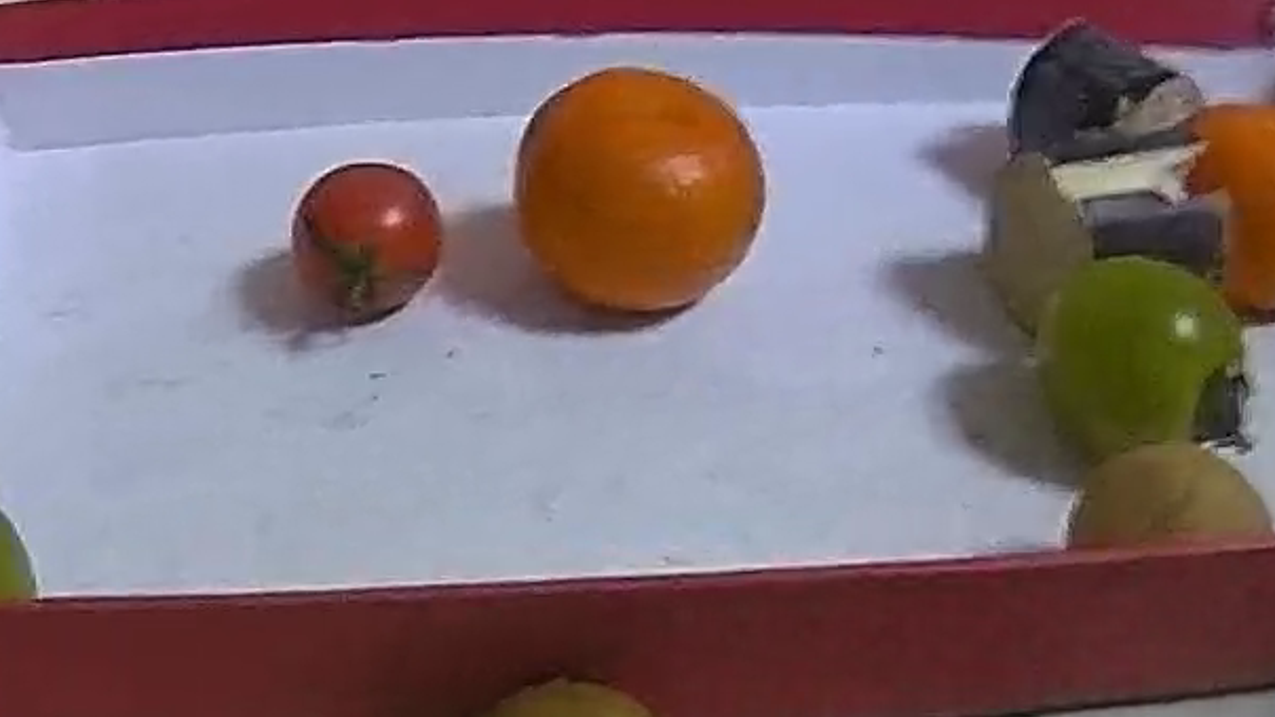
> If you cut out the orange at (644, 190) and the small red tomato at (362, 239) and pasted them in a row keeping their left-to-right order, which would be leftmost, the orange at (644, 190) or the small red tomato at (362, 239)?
the small red tomato
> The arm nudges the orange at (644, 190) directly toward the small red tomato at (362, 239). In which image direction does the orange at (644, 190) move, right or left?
left
